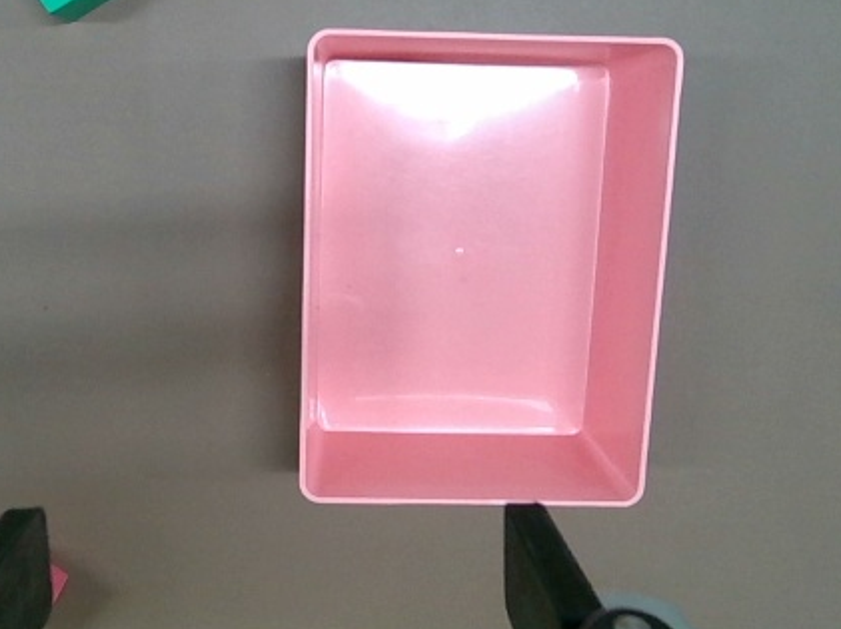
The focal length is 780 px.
How much does the wrist need to advance for the fingertips to be even with the bin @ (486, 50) in cm? Use a full sentence.
=> Along the gripper's pointing direction, the bin lies ahead of the fingertips by 39.8 cm.
Tell me the sideways distance I'd have to cover to line up with the bin. Report lengths in cm. Use a full sentence.
=> The lateral offset of the bin from the gripper fingertips is 12.6 cm to the right.
My camera shows the bin; should I move up or down in this frame to point straight at it? Use a full sentence.
=> For the fingers to point right at the bin, the wrist-cam view says move up.
